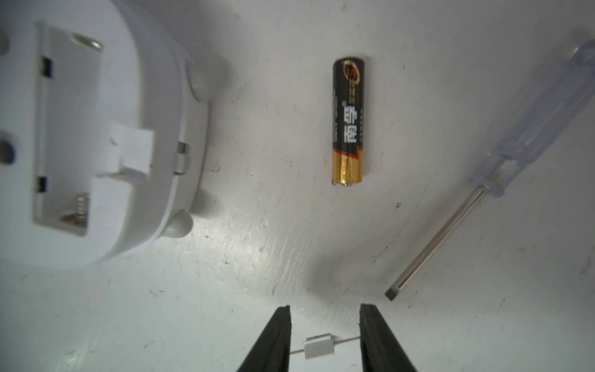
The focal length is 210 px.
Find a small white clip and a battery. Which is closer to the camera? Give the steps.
Small white clip: at (316, 349), depth ≈ 12.0 cm
Battery: at (347, 123), depth ≈ 9.2 cm
Comparison: 9.2 < 12.0
Closer to the camera: battery
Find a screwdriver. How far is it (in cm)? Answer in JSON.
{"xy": [482, 192], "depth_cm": 10.7}
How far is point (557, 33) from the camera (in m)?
0.097
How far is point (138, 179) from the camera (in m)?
0.073
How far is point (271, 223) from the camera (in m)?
0.109
